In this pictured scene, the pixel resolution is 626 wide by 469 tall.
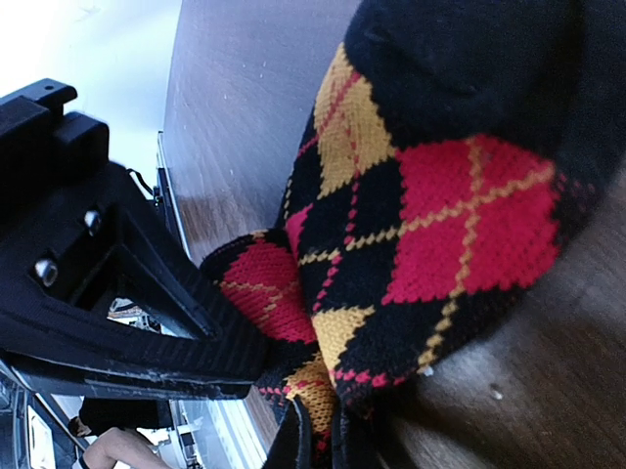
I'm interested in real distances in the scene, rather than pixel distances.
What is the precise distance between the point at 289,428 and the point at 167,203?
34.9cm

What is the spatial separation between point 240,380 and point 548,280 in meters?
0.077

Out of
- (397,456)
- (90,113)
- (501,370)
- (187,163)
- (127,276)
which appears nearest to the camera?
(501,370)

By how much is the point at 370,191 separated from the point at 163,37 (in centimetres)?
54.8

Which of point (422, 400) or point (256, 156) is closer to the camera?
point (422, 400)

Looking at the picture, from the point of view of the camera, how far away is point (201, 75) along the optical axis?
216mm

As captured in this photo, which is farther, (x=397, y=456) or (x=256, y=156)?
(x=256, y=156)

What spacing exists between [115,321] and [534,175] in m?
0.094

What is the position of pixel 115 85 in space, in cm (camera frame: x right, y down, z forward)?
(-33.8, -24.6, 44.7)

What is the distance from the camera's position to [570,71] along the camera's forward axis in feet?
0.117

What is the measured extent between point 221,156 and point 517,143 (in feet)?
0.523

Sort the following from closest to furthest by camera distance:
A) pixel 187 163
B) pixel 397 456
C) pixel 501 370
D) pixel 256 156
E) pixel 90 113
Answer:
1. pixel 501 370
2. pixel 397 456
3. pixel 256 156
4. pixel 187 163
5. pixel 90 113

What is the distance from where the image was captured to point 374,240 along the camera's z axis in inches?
2.70

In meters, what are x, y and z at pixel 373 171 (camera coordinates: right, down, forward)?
(0.012, -0.013, 0.069)

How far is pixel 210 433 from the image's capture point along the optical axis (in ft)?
1.039

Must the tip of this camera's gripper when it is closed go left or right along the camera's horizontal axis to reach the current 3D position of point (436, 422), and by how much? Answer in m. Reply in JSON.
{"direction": "right", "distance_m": 0.025}

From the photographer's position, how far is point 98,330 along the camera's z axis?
6.6 cm

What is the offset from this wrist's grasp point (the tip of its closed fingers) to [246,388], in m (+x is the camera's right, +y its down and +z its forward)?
(-0.024, -0.006, 0.002)

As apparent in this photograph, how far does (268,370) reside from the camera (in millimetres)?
87

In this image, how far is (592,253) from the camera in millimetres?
36

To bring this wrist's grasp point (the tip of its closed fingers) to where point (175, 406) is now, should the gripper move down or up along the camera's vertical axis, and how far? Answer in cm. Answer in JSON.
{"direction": "down", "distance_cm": 35.6}

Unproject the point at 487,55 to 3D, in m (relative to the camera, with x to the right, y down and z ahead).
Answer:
(0.029, -0.030, 0.045)

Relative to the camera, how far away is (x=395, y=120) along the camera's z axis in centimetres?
6.3

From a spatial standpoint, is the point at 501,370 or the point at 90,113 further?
the point at 90,113

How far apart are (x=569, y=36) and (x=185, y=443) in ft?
2.556

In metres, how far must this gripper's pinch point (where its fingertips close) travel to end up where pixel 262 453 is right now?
0.123

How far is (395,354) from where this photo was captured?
0.063 meters
